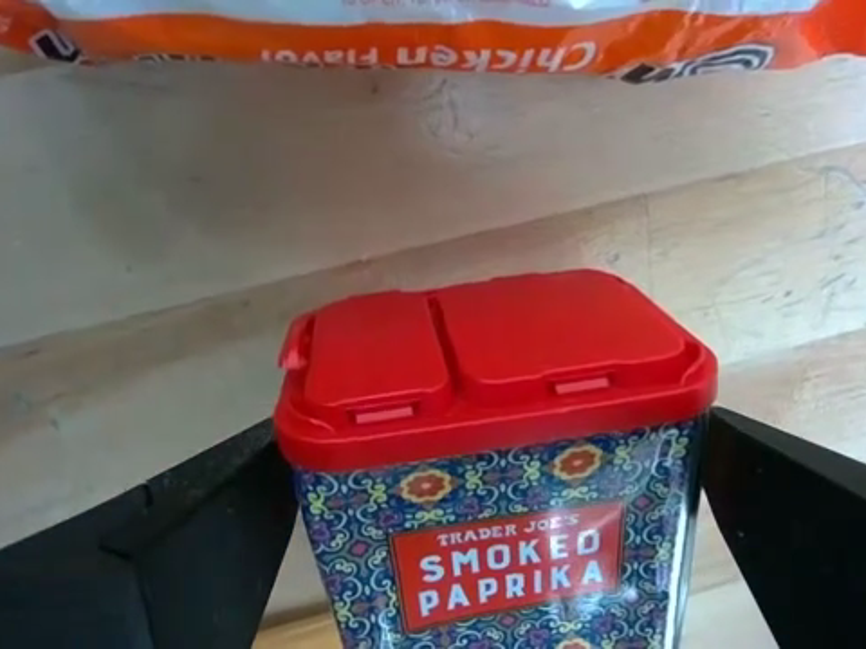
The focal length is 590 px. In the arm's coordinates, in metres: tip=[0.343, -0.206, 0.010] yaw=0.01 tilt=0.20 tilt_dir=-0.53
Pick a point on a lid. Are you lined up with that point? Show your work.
Lid: pixel (488, 361)
Spot straight below the gripper: (502, 431)
Error right in the image ≈ -0.007 m
Error up in the image ≈ 0.023 m
Image right, in the arm's axes = (cos(yaw), sin(yaw)) = (cos(0.01), sin(0.01)) = (1.000, 0.010)
Image up, in the arm's axes = (-sin(yaw), cos(yaw)) = (-0.010, 1.000)
Move = error right × image right + error up × image up = -0.007 × (1.000, 0.010) + 0.023 × (-0.010, 1.000) = (-0.007, 0.023) m
New position = tip + move = (0.343, -0.206) + (-0.007, 0.023) = (0.336, -0.183) m
Distance to move = √((-0.007)² + 0.023²) = 0.024 m
Lined up (within 0.02 m)? 0.024 ≥ 0.02, so no
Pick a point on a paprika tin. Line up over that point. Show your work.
Paprika tin: pixel (495, 449)
Spot straight below the gripper: (502, 431)
Error right in the image ≈ -0.008 m
Error up in the image ≈ 0.014 m (measured parallel to the ground, though from here the point appears below the landing spot)
Image right, in the arm's axes = (cos(yaw), sin(yaw)) = (cos(0.01), sin(0.01)) = (1.000, 0.010)
Image up, in the arm's axes = (-sin(yaw), cos(yaw)) = (-0.010, 1.000)
Move = error right × image right + error up × image up = -0.008 × (1.000, 0.010) + 0.014 × (-0.010, 1.000) = (-0.008, 0.014) m
New position = tip + move = (0.343, -0.206) + (-0.008, 0.014) = (0.335, -0.192) m
Distance to move = √((-0.008)² + 0.014²) = 0.016 m
Already lined up (within 0.02 m)? 0.016 < 0.02, so yes
